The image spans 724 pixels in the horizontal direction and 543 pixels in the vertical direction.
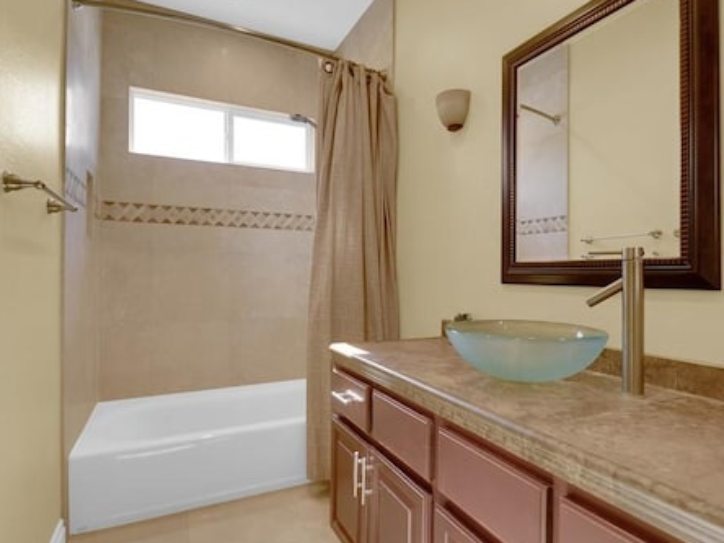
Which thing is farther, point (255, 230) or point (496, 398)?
point (255, 230)

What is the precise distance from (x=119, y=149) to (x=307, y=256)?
4.37 ft

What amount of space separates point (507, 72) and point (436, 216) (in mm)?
648

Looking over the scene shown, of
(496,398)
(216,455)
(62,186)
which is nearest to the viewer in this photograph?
(496,398)

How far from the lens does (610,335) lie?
1.09m

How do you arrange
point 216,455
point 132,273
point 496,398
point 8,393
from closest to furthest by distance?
point 496,398 → point 8,393 → point 216,455 → point 132,273

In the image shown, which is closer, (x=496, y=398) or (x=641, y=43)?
(x=496, y=398)

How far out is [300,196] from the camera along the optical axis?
10.1 feet

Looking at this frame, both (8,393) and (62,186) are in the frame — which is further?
(62,186)

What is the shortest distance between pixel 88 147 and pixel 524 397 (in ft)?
8.04

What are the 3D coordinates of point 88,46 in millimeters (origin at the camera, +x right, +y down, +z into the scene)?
(-1402, -1164, 2229)

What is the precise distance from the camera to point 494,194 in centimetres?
155

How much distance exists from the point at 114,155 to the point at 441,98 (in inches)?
80.0

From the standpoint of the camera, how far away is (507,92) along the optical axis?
1464mm

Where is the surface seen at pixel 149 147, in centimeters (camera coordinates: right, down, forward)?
(-136, -80, 275)

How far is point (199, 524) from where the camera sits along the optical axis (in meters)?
1.88

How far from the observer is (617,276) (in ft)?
3.54

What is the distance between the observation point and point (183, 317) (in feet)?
8.98

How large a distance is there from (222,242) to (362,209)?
1.20 meters

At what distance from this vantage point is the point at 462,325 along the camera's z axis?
1213mm

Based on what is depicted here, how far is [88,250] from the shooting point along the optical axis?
2334 mm

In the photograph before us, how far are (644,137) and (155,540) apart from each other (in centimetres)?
230

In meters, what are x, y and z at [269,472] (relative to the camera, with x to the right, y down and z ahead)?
(-0.46, 1.03, 2.13)
